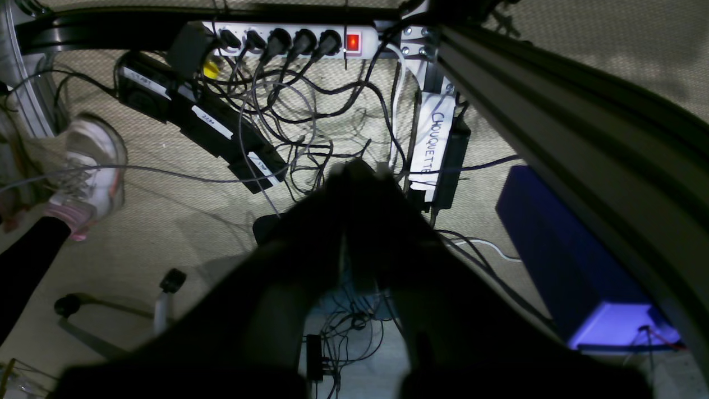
Query: Can you tell how far pixel [35, 325] is from the camera? Tell me briefly.
Result: Estimated at 1.058 metres.
Query: In this picture, how far from the camera is the power strip at [286, 39]? Tell me briefly.
Result: It's about 0.498 metres away.
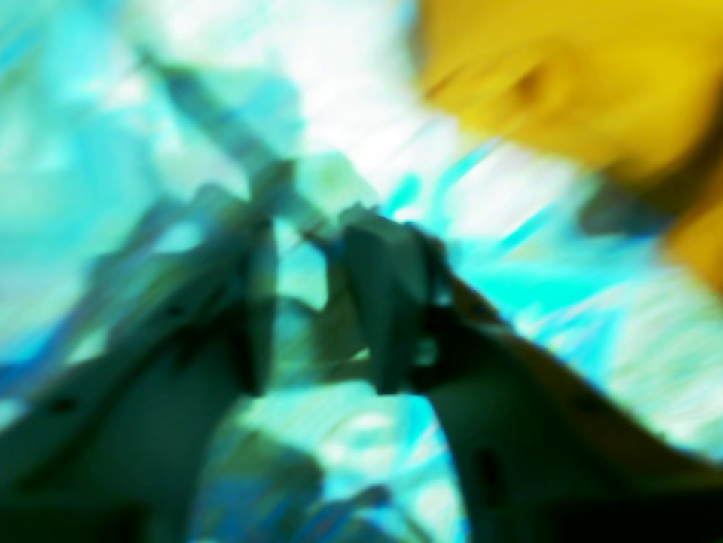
Query: Can you tell how far pixel [315, 327] is from the camera? Tell me briefly.
Result: Estimated at 0.136 metres.
Query: In this picture, how far from the camera is the T-shirt at [600, 90]? Tell me briefly.
Result: It's about 0.132 metres away.
